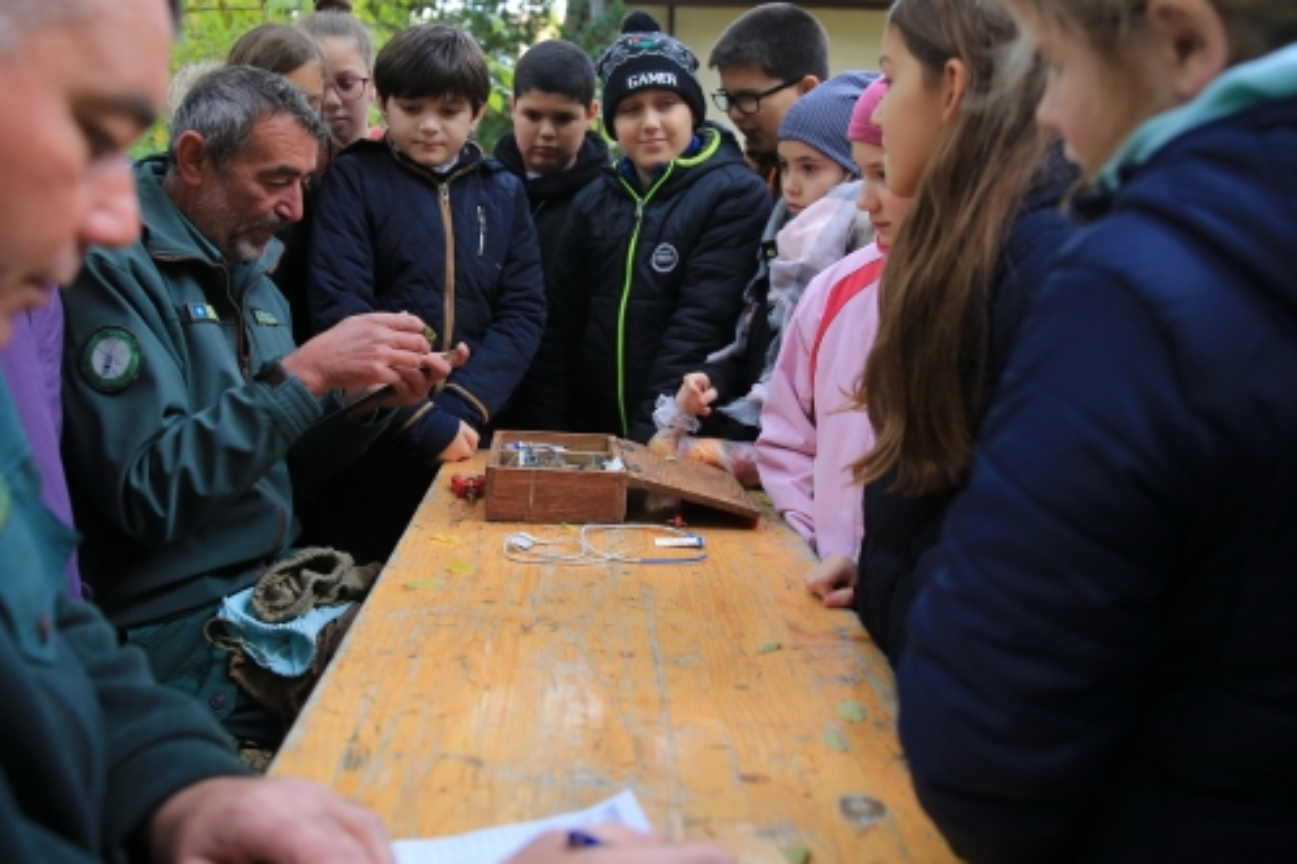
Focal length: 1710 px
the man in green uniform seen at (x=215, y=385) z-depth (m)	2.2
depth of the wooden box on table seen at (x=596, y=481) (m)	2.2
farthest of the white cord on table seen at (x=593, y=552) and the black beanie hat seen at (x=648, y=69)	black beanie hat
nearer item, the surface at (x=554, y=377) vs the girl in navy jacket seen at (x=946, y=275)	girl in navy jacket seen at (x=946, y=275)
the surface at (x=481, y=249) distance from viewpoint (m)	3.0
